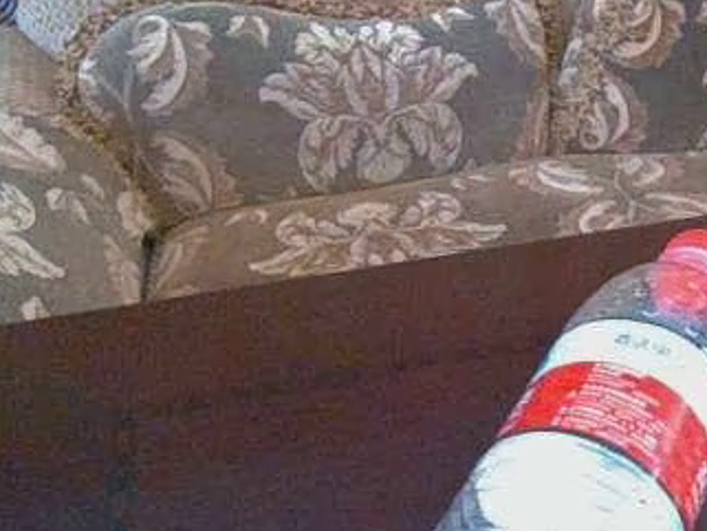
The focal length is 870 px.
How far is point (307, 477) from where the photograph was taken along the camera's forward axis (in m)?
0.30

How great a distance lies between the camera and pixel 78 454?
32.7 cm

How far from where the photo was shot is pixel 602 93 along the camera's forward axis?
1.33 m

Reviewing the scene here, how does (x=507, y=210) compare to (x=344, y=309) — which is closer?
(x=344, y=309)

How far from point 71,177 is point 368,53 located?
450 millimetres

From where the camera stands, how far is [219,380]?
0.35 metres

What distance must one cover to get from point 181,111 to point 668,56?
70.8cm

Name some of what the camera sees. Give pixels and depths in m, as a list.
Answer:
- tabletop [186, 437]: 0.329 m
- sofa [340, 104]: 1.291 m

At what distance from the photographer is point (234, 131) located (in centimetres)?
126.0

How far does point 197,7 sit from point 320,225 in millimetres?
332

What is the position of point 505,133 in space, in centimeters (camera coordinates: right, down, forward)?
(23.5, -20.2, 134.8)

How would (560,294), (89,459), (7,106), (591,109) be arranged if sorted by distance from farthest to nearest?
1. (591,109)
2. (7,106)
3. (560,294)
4. (89,459)

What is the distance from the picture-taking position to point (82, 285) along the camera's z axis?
0.96 metres

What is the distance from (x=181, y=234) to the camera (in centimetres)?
126.2

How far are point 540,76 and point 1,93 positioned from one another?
75.2 centimetres

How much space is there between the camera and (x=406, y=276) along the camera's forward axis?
1.315ft

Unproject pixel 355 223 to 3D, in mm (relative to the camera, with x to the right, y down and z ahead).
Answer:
(6, -55, 1219)

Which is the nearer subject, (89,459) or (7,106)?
(89,459)
